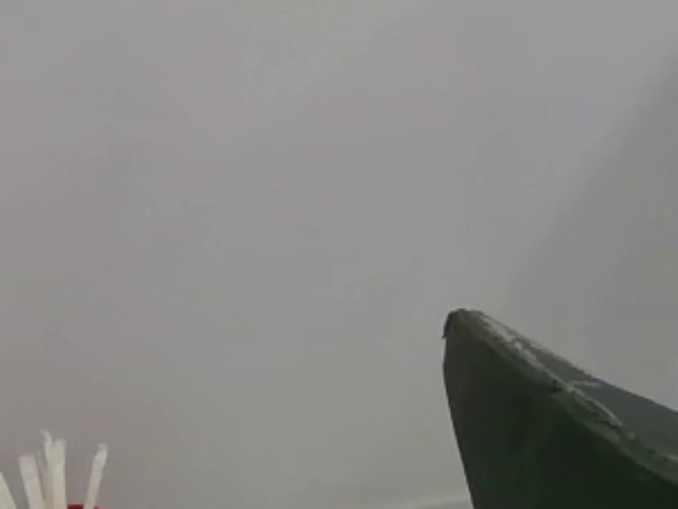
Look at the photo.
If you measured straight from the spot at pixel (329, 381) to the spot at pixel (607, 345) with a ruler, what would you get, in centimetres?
29.4
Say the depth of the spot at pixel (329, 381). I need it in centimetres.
92.7
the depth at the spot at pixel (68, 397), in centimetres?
87.2
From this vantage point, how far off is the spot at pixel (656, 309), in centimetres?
97.9
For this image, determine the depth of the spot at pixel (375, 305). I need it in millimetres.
910
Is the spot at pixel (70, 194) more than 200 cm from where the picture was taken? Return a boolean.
false
